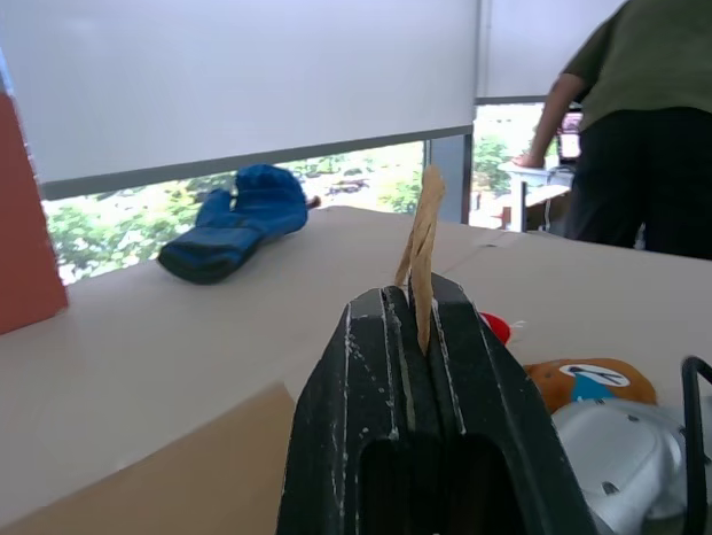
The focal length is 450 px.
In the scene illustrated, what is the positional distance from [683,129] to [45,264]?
3.711 feet

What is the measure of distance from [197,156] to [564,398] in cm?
73.8

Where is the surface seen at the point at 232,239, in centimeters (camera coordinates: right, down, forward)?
(-15.7, -3.6, 58.0)

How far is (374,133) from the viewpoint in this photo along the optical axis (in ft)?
3.629

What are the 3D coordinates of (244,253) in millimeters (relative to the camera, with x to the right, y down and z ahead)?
(-138, -18, 566)

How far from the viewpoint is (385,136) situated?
1.137 metres

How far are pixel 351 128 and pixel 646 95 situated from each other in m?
0.636

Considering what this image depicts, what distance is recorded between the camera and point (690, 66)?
919 millimetres

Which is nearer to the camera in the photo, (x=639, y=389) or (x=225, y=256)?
(x=639, y=389)

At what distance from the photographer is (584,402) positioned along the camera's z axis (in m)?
0.230

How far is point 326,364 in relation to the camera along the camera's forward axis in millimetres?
67

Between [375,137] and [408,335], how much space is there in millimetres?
1091

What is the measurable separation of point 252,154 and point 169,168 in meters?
0.171

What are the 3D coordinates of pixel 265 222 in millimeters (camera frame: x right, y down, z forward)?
(-130, -65, 655)

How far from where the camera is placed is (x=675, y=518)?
0.179m

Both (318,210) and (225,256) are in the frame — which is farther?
(318,210)

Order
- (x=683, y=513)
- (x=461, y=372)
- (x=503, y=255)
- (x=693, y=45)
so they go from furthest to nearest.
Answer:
(x=693, y=45)
(x=503, y=255)
(x=683, y=513)
(x=461, y=372)

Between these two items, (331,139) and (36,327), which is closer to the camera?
(36,327)

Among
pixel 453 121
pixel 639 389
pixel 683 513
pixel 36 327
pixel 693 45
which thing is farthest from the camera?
pixel 453 121

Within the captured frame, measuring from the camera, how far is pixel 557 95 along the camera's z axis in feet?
3.744

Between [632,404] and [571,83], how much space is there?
1113 millimetres

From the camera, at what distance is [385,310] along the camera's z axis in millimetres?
76

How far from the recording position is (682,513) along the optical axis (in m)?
0.180
